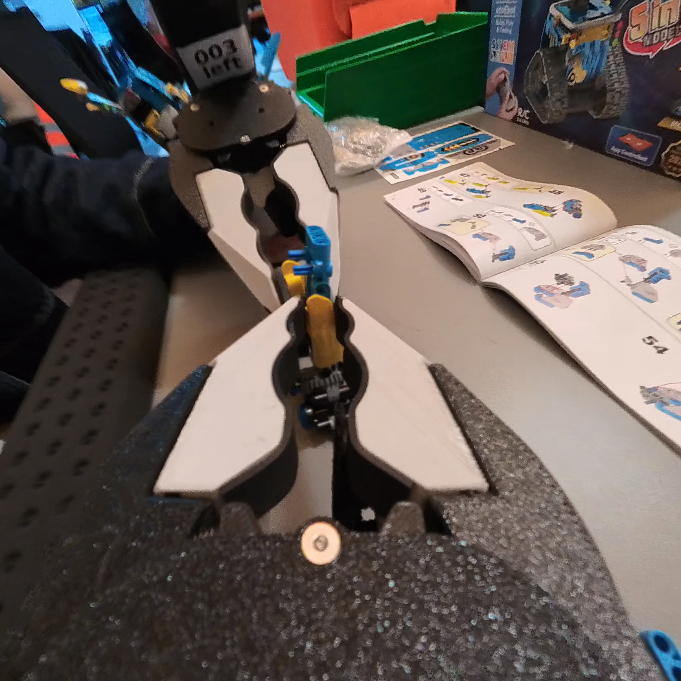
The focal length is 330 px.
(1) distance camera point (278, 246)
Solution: Roughly 23.6 centimeters from the viewpoint.
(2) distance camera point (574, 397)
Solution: Roughly 19.8 centimeters from the viewpoint.
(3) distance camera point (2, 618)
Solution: Roughly 14.8 centimeters from the viewpoint.
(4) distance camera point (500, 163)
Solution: Roughly 39.7 centimeters from the viewpoint.
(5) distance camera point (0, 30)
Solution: Roughly 79.3 centimeters from the viewpoint.
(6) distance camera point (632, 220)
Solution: Roughly 29.1 centimeters from the viewpoint.
